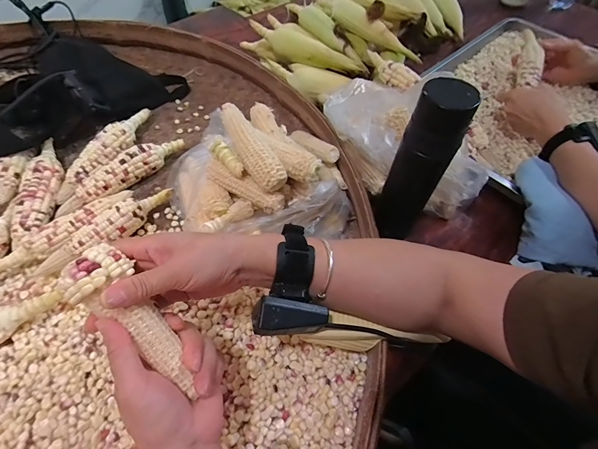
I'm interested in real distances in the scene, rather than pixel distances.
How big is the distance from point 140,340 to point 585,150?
659mm

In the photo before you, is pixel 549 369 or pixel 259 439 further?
pixel 259 439

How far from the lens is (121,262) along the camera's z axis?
0.263 meters

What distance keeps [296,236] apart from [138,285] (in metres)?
0.146

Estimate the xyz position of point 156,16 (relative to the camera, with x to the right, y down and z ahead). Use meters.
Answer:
(-0.953, -1.393, 2.110)

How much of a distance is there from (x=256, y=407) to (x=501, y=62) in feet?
3.194

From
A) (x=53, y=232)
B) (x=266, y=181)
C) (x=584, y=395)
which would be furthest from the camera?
(x=53, y=232)

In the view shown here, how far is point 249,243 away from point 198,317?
0.537 feet

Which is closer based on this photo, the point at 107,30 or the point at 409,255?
the point at 409,255

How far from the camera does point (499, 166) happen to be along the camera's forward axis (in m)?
0.601

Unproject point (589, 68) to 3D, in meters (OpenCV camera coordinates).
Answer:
(0.669, -0.359, 0.725)

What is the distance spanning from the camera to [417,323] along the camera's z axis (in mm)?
336

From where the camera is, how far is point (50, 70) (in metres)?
0.647

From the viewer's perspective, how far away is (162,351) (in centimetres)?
26.2

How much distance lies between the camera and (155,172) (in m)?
0.558

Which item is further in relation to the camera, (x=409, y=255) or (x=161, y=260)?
(x=409, y=255)

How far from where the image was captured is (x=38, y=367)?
36.7 cm

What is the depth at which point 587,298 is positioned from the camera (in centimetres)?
23.1

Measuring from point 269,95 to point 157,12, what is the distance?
2.055 metres

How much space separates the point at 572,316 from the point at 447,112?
206 millimetres

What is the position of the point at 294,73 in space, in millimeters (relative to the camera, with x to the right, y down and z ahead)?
(-9, -313, 651)

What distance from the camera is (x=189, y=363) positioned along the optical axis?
0.859 ft

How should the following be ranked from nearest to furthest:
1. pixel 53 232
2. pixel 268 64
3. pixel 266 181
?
pixel 266 181 < pixel 53 232 < pixel 268 64
